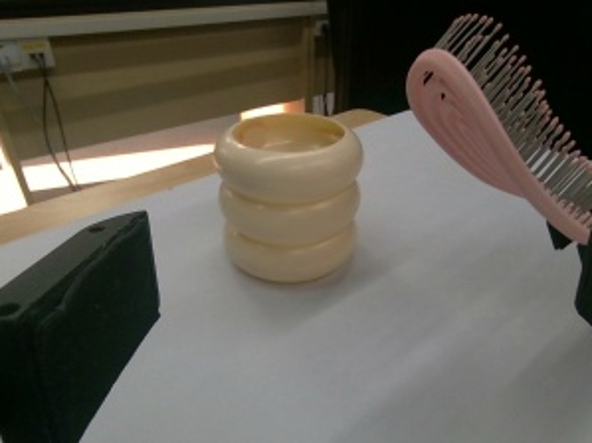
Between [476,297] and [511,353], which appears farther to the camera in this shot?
[476,297]

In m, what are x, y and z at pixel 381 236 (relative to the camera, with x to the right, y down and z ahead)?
(0.073, 0.012, 0.363)

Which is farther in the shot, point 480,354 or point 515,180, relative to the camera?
point 480,354

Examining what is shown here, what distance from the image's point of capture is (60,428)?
64 millimetres

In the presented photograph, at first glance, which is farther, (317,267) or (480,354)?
(317,267)

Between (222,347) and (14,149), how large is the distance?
142.8cm

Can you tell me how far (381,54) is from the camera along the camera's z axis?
1.408 meters

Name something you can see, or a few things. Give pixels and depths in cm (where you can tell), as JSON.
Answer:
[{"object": "cup", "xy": [292, 192], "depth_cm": 26.8}, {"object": "brush", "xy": [484, 111]}]

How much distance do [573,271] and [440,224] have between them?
0.109 m

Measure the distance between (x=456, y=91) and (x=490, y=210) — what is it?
262mm

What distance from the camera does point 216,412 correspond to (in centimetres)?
22.7

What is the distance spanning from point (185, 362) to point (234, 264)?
95 mm

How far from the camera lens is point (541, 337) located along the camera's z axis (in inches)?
10.30

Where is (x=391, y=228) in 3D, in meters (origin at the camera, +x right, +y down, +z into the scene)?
(0.084, 0.006, 0.372)

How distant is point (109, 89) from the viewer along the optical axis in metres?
1.453

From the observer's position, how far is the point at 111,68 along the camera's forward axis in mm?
1429

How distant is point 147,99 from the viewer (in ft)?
5.041

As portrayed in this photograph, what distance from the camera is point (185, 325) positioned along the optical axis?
0.281 metres
